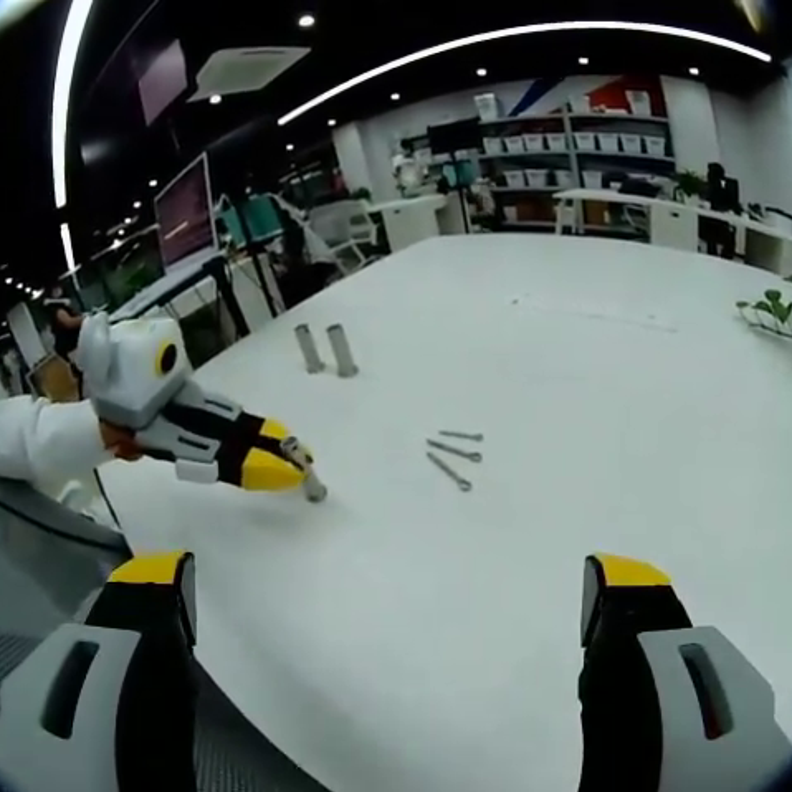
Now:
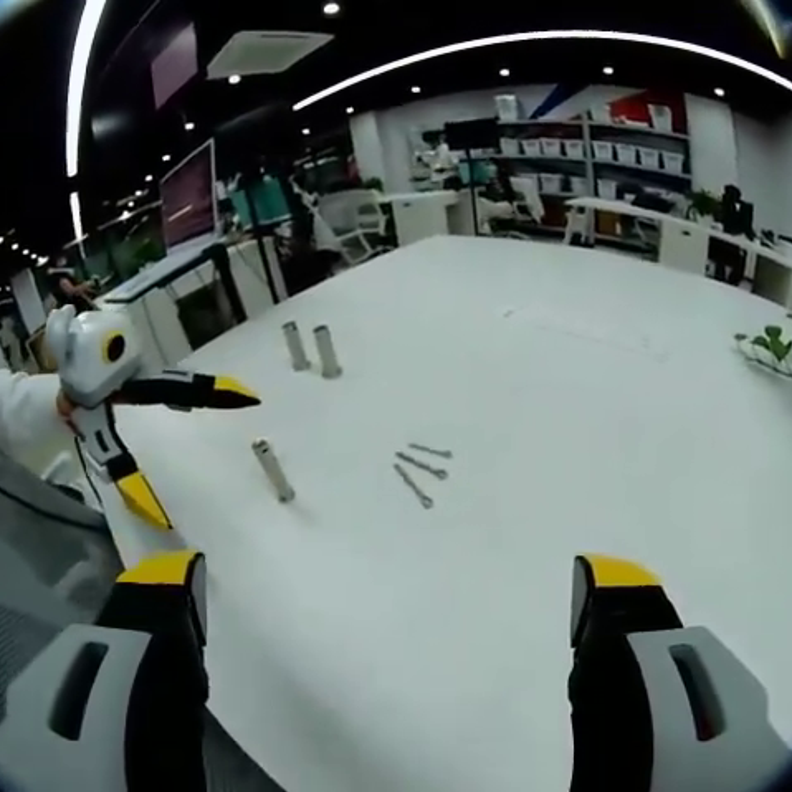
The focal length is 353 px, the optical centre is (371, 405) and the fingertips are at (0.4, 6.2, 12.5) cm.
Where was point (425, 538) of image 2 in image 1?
[464, 524]
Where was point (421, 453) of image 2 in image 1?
[452, 439]
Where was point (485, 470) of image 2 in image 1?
[517, 449]
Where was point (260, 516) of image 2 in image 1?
[294, 518]
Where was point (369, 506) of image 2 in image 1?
[406, 496]
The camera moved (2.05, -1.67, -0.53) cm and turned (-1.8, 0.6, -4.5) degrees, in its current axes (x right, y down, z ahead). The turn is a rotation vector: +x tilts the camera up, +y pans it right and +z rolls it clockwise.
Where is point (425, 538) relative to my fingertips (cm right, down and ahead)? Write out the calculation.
Match in image 1: (464, 524)
Lens distortion: too large to triangulate
Depth ~ 23.6 cm
Right of the camera ~ 3.8 cm
Down from the camera ~ 9.4 cm
From the fingertips = (right, down, depth) - fingertips = (3.8, 9.4, 23.6) - (0.4, 6.2, 12.5) = (3.4, 3.2, 11.1) cm
Between the fingers? no
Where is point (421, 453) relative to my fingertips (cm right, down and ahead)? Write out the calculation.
Match in image 1: (452, 439)
Lens distortion: too large to triangulate
Depth ~ 30.5 cm
Right of the camera = (x - centre x) * depth / focal length = (421 - 371) * 30.5 / 353 = 4.3 cm
Down from the camera = (y - centre y) * depth / focal length = (453 - 405) * 30.5 / 353 = 4.1 cm
From the fingertips = (right, down, depth) - fingertips = (4.3, 4.1, 30.5) - (0.4, 6.2, 12.5) = (3.9, -2.1, 18.0) cm
Between the fingers? no
